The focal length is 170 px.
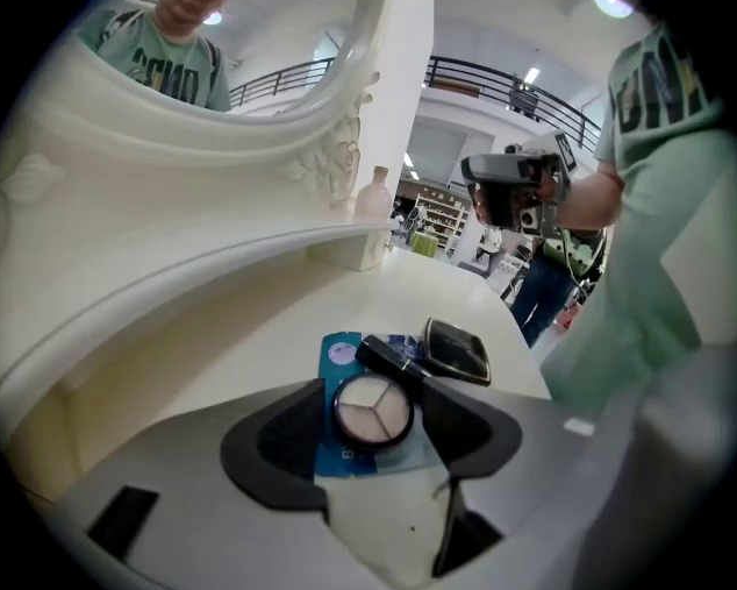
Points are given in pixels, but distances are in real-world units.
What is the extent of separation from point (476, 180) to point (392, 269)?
9.02 inches

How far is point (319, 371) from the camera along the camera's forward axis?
0.127 meters

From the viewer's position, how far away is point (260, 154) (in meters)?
0.140

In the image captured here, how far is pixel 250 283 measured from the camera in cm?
21.2

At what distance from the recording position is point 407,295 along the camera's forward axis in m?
0.273

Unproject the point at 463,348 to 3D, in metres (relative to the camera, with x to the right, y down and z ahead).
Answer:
(0.088, 0.050, 0.148)

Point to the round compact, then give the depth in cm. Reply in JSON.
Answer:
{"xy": [374, 414], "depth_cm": 9.2}

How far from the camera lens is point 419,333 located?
7.62 inches

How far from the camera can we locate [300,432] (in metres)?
0.064

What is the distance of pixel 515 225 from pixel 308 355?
31.2 cm

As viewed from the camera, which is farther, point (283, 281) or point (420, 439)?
point (283, 281)

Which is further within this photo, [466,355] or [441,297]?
[441,297]

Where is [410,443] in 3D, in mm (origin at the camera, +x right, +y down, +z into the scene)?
(27, 95, 91)

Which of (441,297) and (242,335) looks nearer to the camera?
(242,335)

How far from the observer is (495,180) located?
0.493 feet

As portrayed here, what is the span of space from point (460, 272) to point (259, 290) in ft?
1.599

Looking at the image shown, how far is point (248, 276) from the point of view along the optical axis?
21.2 cm

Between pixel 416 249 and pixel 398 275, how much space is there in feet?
11.578
